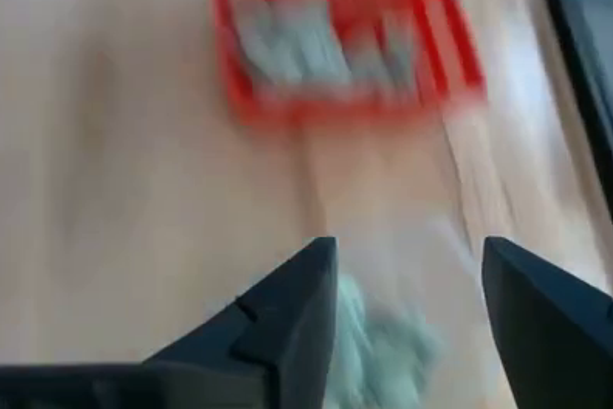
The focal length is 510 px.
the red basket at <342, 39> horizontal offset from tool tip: Left 3 cm
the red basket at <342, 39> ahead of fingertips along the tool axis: 24 cm
